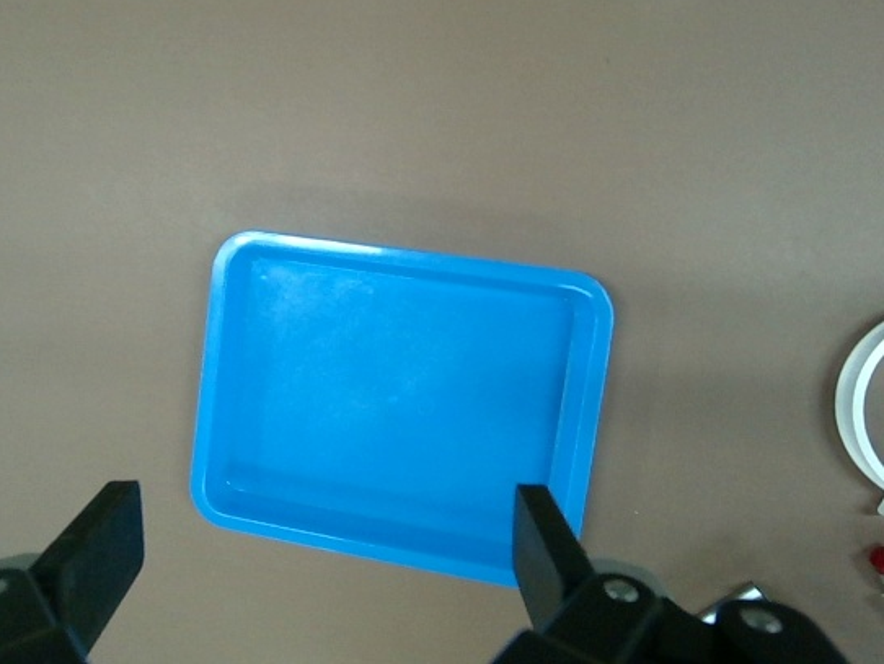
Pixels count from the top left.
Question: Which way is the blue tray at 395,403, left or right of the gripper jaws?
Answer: Going by the photo, right.

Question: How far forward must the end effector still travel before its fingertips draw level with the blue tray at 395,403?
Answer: That'd be 15.1in.

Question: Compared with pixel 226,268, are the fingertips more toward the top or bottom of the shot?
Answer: The fingertips are nearer the bottom of the shot than pixel 226,268.

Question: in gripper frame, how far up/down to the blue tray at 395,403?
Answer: The gripper should go 3.2in down.

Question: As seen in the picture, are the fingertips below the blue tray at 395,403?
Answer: Yes.

